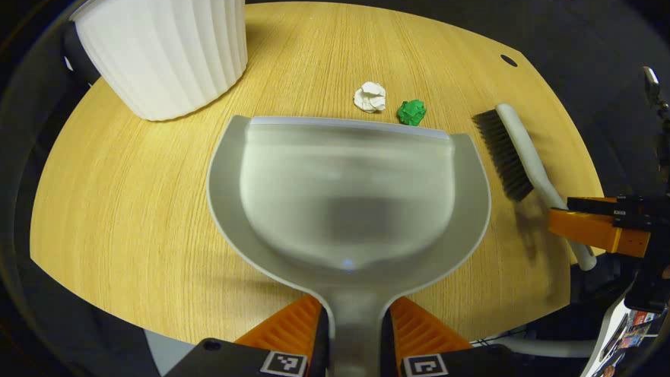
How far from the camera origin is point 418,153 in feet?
0.545

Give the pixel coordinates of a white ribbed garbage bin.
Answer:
[169,30]

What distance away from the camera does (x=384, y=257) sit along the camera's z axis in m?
0.141

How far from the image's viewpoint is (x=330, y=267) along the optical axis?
0.135 m

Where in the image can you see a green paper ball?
(411,111)

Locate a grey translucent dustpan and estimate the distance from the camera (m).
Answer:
(348, 198), 0.157 m

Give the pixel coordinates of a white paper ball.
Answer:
(369, 96)

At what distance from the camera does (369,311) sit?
0.329 feet

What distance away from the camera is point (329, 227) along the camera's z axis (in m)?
0.148

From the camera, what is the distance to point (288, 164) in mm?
160

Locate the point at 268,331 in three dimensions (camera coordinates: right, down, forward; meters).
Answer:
(-0.030, 0.069, 0.085)

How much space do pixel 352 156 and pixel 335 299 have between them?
0.105 meters

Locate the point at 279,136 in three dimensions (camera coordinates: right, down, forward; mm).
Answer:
(-38, -40, 160)

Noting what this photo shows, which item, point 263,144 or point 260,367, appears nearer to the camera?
point 260,367

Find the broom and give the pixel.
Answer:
[519, 156]

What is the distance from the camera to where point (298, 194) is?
0.506 ft

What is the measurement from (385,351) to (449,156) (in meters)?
0.151

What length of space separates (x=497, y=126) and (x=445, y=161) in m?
0.104

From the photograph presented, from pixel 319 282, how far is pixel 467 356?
8.3cm

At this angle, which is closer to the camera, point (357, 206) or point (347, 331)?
point (347, 331)

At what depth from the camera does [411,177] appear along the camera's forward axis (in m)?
0.162

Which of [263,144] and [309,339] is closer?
[309,339]
